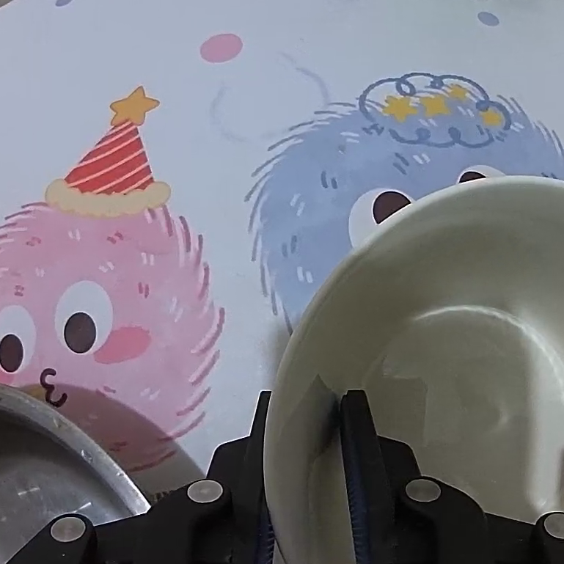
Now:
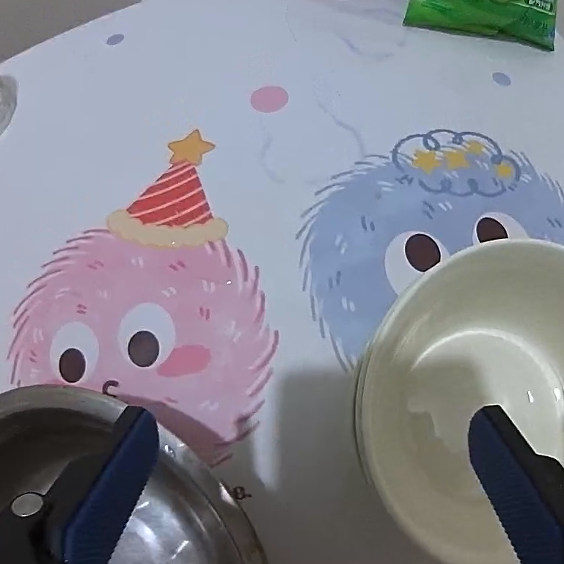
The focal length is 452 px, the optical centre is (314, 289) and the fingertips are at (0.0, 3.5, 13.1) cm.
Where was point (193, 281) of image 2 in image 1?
[132, 254]
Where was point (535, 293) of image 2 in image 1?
[529, 262]
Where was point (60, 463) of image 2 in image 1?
[0, 461]
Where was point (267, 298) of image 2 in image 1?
[211, 271]
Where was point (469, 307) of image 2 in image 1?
[442, 280]
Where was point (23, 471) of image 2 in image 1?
out of view
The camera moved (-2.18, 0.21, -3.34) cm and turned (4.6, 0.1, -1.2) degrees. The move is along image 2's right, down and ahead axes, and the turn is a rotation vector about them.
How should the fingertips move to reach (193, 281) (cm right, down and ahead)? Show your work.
Same point in image 1: (132, 254)
Lens distortion: too large to triangulate
Depth by eye ≈ 23.6 cm
Right of the camera ≈ -6.5 cm
Down from the camera ≈ -0.5 cm
Offset = (right, down, depth) − fingertips = (-6.5, -0.5, 23.6) − (0.0, 3.5, 13.1) = (-6.5, -4.0, 10.5) cm
Would the fingertips close on that exact spot? no
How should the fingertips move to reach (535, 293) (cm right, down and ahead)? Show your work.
Same point in image 1: (529, 262)
Lens distortion: too large to triangulate
Depth by eye ≈ 15.3 cm
Right of the camera ≈ 8.2 cm
Down from the camera ≈ 0.1 cm
Offset = (right, down, depth) − fingertips = (8.2, 0.1, 15.3) − (0.0, 3.5, 13.1) = (8.2, -3.4, 2.2) cm
Would the fingertips close on that exact spot? no
